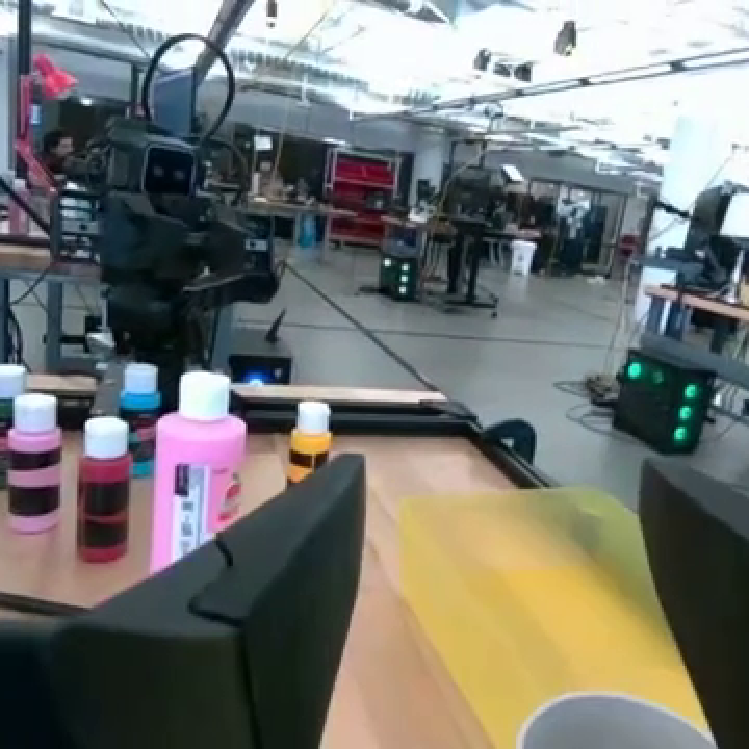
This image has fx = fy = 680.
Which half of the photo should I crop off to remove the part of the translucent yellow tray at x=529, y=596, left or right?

Right

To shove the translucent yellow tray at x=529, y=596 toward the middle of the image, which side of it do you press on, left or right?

Right

